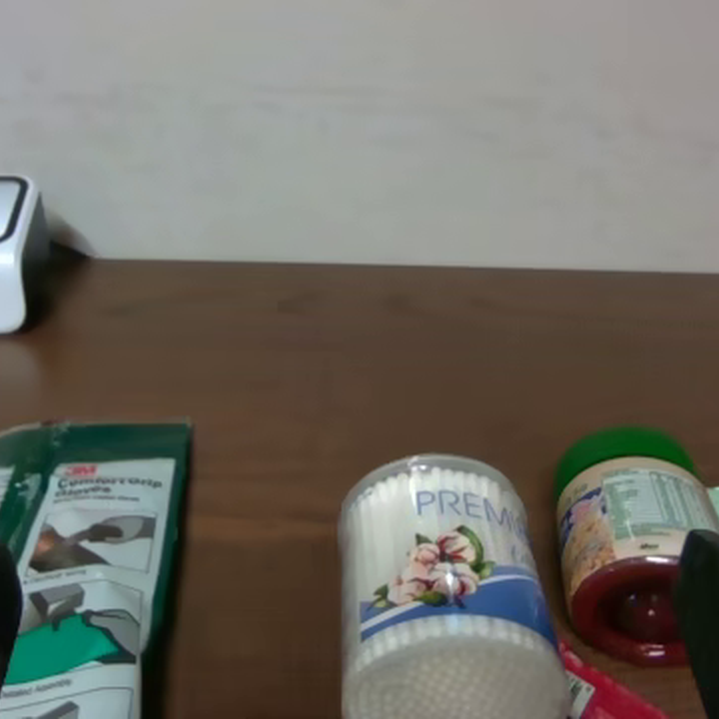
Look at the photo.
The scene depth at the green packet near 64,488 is 321 mm.
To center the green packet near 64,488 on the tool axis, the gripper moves 136 mm left and 122 mm down.
